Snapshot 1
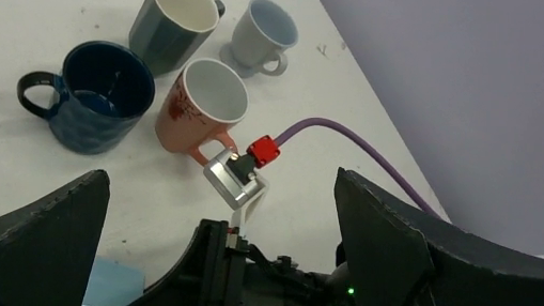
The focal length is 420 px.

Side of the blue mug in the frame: left.
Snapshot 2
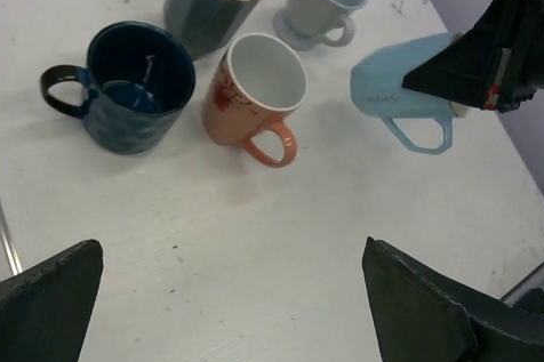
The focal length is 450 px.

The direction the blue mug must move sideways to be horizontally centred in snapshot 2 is right.
